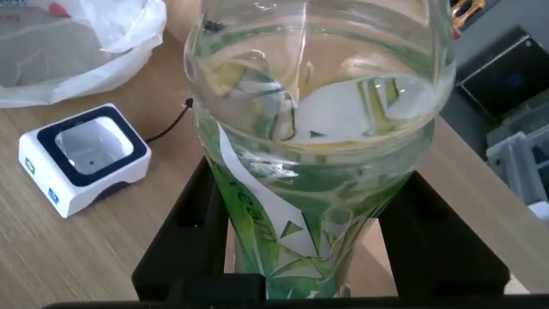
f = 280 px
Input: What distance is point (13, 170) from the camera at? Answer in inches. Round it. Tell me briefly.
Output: The range from the camera to point (13, 170) is 13 inches.
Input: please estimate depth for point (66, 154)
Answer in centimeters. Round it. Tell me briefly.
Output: Point (66, 154) has a depth from the camera of 31 centimeters.
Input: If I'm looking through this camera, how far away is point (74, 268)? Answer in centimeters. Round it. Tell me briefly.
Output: The range from the camera to point (74, 268) is 31 centimeters.
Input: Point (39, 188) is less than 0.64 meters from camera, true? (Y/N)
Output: Y
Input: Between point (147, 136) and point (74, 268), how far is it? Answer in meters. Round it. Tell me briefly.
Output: The actual distance between point (74, 268) and point (147, 136) is close to 0.21 meters.
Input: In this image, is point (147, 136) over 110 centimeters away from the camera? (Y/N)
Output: N
